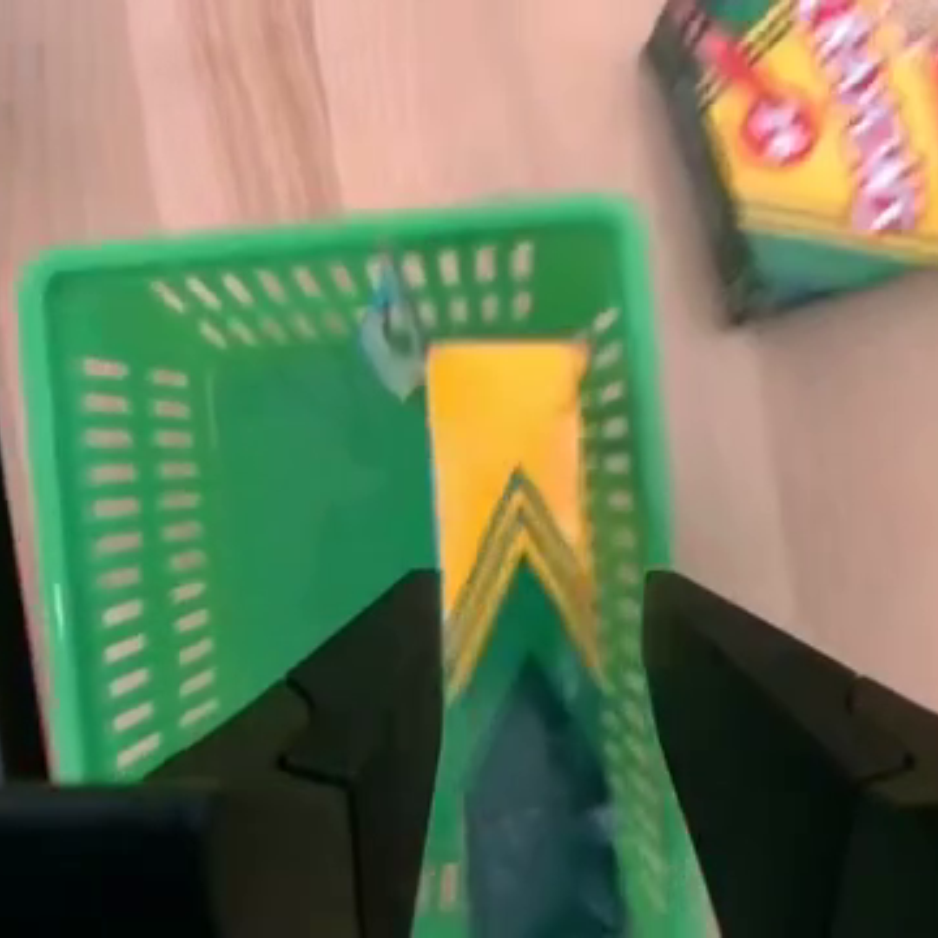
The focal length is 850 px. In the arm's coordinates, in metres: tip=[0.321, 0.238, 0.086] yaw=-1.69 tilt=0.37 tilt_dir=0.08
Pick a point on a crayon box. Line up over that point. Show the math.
Crayon box: at (517, 564)
Going straight down, the gripper lands at: (554, 606)
Offset right in the picture ≈ -0.005 m
Offset up in the picture ≈ 0.005 m
Picture right, in the arm's axes = (cos(yaw), sin(yaw)) = (cos(-1.69), sin(-1.69)) = (-0.119, -0.993)
Picture up, in the arm's axes = (-sin(yaw), cos(yaw)) = (0.993, -0.119)
Move = offset right × picture right + offset up × picture up = -0.005 × (-0.119, -0.993) + 0.005 × (0.993, -0.119) = (0.006, 0.004) m
Target = tip + move = (0.321, 0.238) + (0.006, 0.004) = (0.327, 0.242) m
Distance to move = √(0.006² + 0.004²) = 0.007 m
Lined up to begin with (within 0.02 m)? 0.007 < 0.02, so yes
